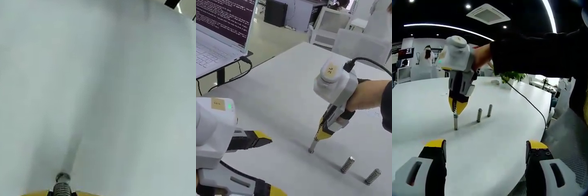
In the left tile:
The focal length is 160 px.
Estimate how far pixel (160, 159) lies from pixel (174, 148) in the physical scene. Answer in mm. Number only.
31
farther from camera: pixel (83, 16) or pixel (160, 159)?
pixel (83, 16)
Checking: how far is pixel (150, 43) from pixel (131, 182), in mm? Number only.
221
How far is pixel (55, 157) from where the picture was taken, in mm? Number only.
179
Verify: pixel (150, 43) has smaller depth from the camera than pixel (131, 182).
no
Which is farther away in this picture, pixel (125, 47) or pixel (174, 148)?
pixel (125, 47)
